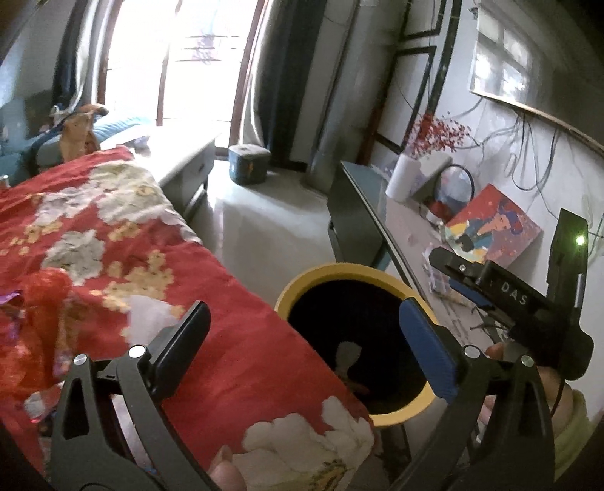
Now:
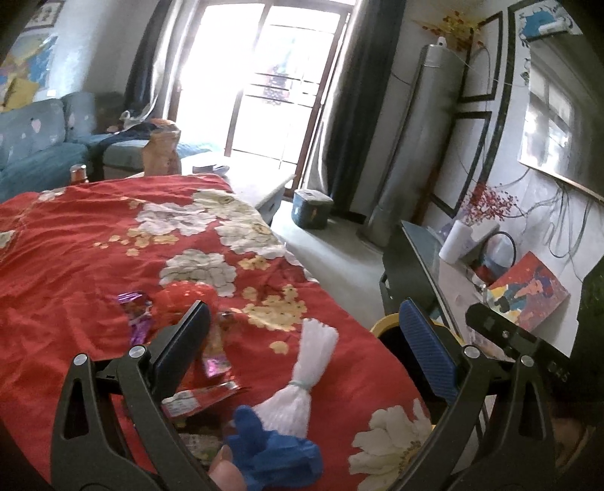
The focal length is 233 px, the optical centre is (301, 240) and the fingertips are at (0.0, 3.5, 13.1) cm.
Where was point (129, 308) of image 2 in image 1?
[8, 310]
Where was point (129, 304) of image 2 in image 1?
[6, 306]
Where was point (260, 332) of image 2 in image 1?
[113, 317]
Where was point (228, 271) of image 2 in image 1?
[97, 247]
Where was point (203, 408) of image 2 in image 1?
[47, 411]
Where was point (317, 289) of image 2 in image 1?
[192, 250]
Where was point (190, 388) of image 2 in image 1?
[39, 389]
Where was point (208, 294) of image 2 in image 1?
[56, 279]
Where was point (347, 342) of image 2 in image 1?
[221, 318]
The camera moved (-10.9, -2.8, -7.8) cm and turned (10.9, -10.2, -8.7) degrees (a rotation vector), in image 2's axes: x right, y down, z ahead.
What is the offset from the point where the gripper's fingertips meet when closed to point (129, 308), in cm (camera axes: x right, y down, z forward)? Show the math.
Match in image 1: (8, 310)
Lens distortion: too large to triangulate
Estimated depth ≈ 18.7 cm
Right of the camera ≈ -18.0 cm
Down from the camera ≈ 7.1 cm
From the fingertips = (right, down, depth) - fingertips = (-18.0, 7.1, 18.7) - (0.0, 3.5, 13.1) = (-18.0, 3.6, 5.6) cm
Would closing now pinch that exact spot? no
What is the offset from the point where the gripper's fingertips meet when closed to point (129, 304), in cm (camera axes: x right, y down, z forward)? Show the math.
Match in image 1: (6, 306)
Lens distortion: too large to triangulate
Estimated depth ≈ 18.6 cm
Right of the camera ≈ -17.8 cm
Down from the camera ≈ 6.6 cm
From the fingertips = (right, down, depth) - fingertips = (-17.8, 6.6, 18.6) - (0.0, 3.5, 13.1) = (-17.8, 3.1, 5.5) cm
Would closing now pinch that exact spot? no
